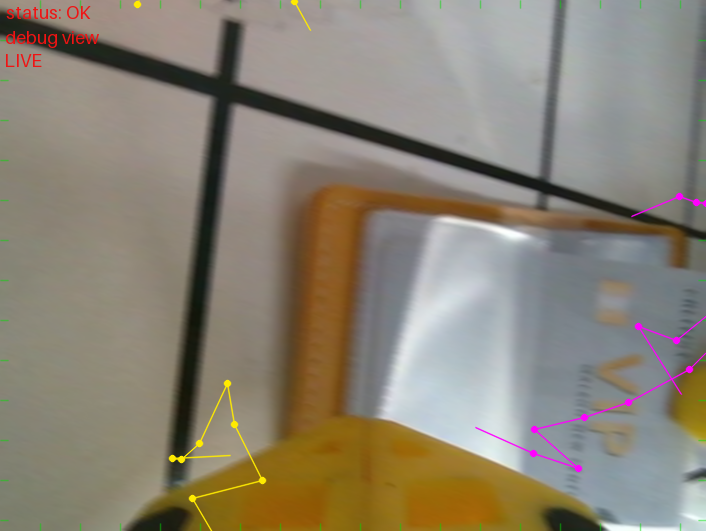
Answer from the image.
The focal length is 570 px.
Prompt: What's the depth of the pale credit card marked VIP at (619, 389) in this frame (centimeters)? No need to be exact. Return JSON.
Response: {"answer_cm": 15}

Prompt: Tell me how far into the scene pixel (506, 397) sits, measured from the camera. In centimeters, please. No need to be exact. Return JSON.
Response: {"answer_cm": 14}

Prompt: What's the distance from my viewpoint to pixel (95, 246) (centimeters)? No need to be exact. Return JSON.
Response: {"answer_cm": 9}

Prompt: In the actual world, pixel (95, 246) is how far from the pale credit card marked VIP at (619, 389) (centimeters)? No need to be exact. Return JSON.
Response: {"answer_cm": 13}

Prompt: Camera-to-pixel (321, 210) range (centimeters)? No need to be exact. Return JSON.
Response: {"answer_cm": 11}

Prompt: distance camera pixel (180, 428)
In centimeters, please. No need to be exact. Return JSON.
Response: {"answer_cm": 10}

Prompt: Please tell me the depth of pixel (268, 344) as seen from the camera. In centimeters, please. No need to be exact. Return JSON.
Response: {"answer_cm": 11}

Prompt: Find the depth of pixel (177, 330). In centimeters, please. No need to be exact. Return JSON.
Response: {"answer_cm": 10}

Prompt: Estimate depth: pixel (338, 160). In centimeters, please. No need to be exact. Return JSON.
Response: {"answer_cm": 12}

